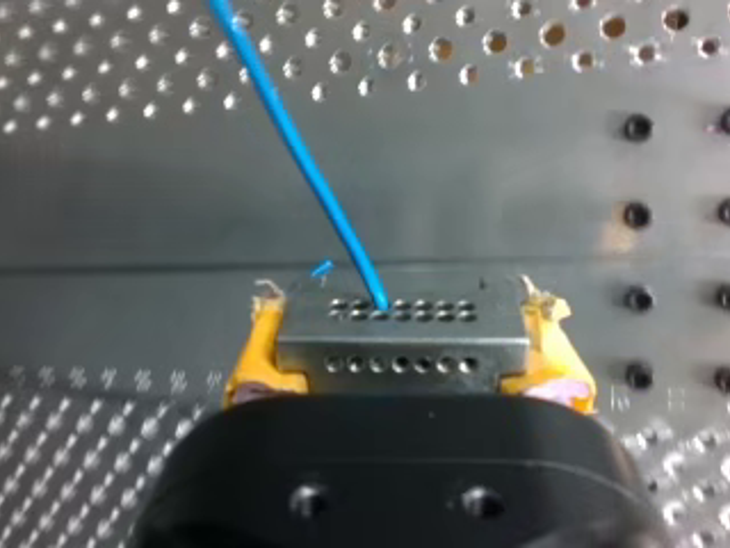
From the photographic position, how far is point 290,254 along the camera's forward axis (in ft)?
1.03

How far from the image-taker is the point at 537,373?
116 mm

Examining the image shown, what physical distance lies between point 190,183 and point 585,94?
181mm

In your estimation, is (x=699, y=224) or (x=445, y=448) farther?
(x=699, y=224)

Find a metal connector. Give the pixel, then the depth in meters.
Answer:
[398,343], 0.115 meters

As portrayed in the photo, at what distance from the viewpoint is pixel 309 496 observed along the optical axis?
2.97 inches

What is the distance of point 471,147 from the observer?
10.78 inches

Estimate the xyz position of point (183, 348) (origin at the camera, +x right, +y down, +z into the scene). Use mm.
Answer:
(-90, 37, 348)

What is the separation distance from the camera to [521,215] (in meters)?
0.27

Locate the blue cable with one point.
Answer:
(290, 131)

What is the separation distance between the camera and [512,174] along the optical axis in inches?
10.61

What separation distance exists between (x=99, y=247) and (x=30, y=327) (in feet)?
0.23

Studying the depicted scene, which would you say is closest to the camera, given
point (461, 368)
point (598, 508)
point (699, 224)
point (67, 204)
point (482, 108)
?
point (598, 508)

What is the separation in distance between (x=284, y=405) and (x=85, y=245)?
301 millimetres

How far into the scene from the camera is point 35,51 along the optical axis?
34.4 centimetres

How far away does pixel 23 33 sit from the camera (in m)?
0.34

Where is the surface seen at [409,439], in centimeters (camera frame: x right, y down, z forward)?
(0.5, 2.0, 8.2)

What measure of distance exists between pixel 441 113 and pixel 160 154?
0.14m

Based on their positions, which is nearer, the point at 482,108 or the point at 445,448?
the point at 445,448
